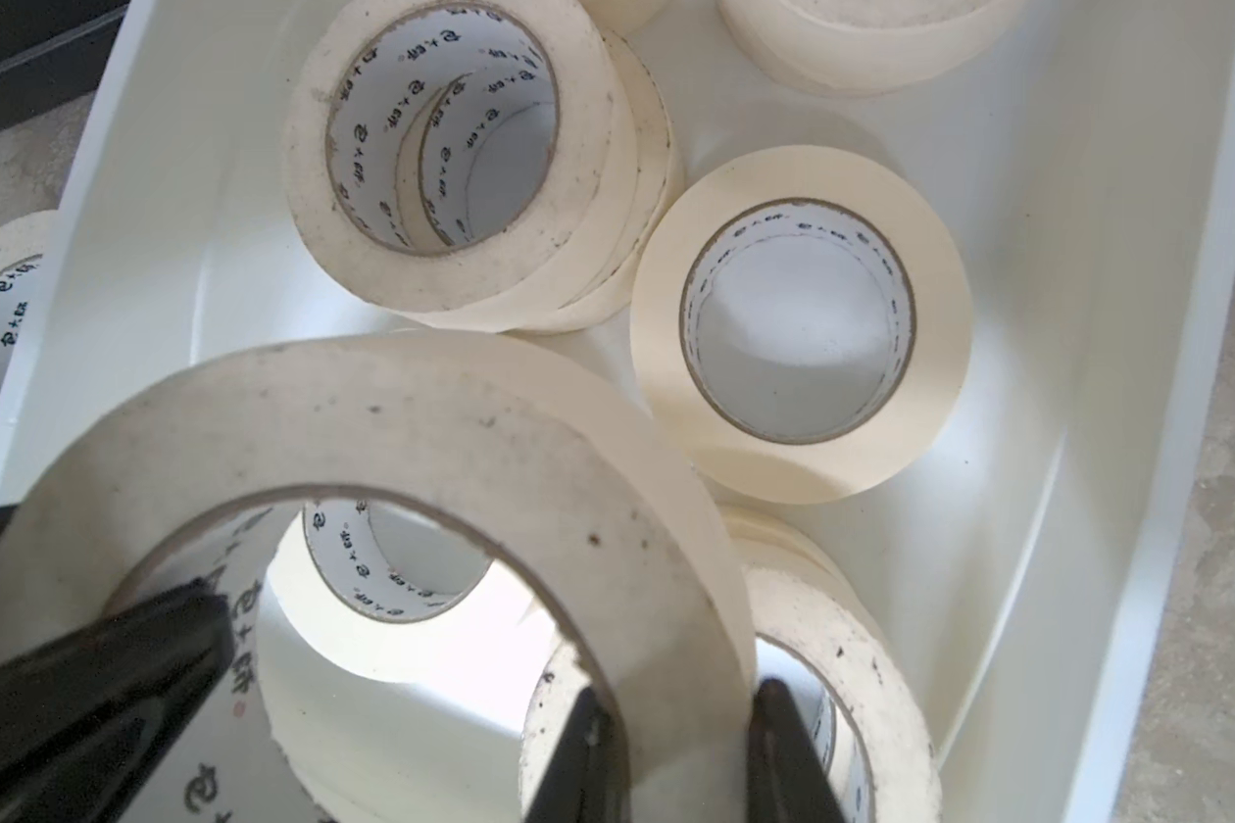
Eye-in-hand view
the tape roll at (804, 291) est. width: 11 cm
